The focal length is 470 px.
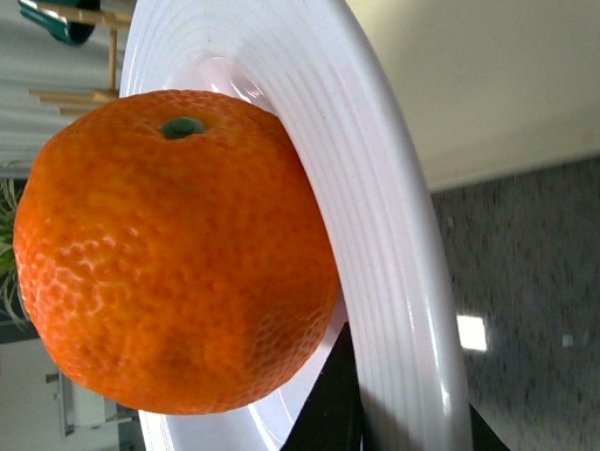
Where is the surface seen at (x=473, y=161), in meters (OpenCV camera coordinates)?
(0.083, -0.031, 0.220)

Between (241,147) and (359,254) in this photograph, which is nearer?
(359,254)

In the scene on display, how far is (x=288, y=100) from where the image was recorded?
8.1 centimetres

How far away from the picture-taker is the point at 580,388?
0.182 meters

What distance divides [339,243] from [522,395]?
7.08 inches

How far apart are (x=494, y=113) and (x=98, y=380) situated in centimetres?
19.2

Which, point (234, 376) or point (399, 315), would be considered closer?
point (399, 315)

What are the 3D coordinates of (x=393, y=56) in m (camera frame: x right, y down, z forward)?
(0.055, -0.098, 0.269)

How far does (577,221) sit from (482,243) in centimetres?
4.9

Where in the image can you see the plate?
[387, 246]

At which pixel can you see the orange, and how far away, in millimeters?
(170, 253), 80 millimeters

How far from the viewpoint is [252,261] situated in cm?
8.7

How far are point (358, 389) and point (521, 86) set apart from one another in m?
0.171

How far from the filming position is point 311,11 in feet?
0.229

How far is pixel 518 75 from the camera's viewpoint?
0.197m

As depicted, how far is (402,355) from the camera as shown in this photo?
0.204 feet

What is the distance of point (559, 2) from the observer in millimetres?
180

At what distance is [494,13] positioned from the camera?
20.6cm

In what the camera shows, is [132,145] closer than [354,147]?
No
